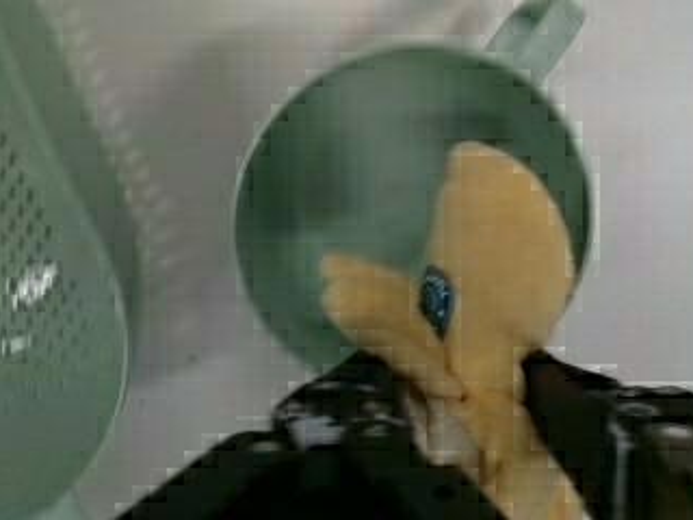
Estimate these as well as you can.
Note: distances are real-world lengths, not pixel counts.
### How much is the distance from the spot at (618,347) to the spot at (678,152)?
That's roughly 3.7 inches.

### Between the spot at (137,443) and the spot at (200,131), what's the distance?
About 5.6 inches, straight-line.

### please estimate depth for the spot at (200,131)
The camera is 12.1 inches from the spot at (200,131).

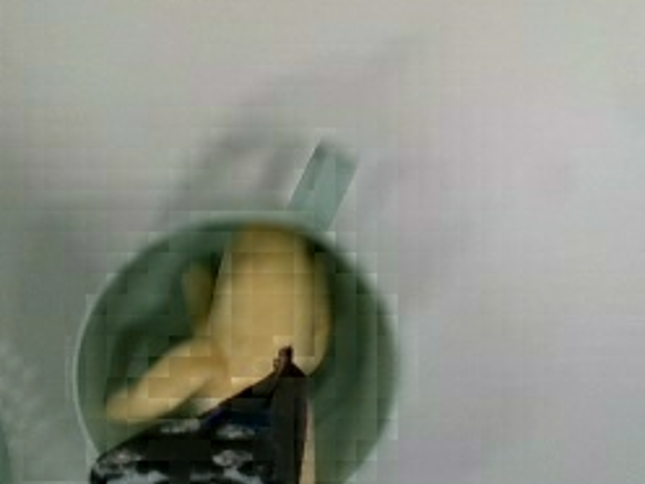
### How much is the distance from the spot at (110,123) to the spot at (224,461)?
That's roughly 11.1 inches.

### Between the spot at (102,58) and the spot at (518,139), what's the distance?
About 7.5 inches, straight-line.

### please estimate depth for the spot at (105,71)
The camera is 14.4 inches from the spot at (105,71).

